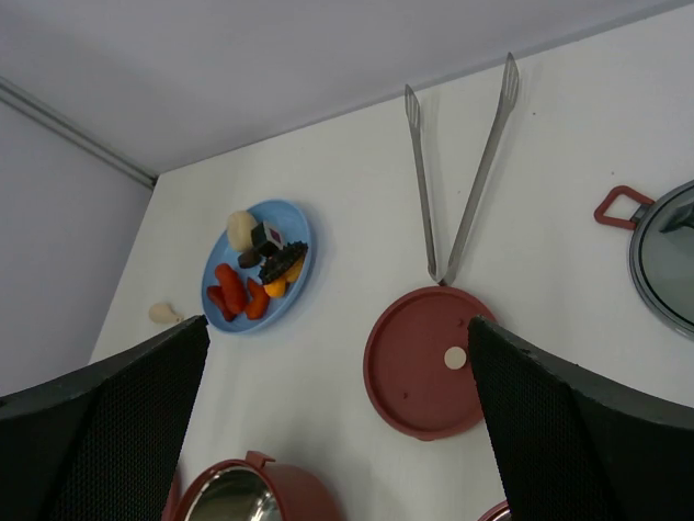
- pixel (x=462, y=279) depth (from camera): 17in
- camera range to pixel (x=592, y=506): 3in
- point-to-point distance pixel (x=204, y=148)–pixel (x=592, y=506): 34in
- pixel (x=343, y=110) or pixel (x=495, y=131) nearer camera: Pixel (x=495, y=131)
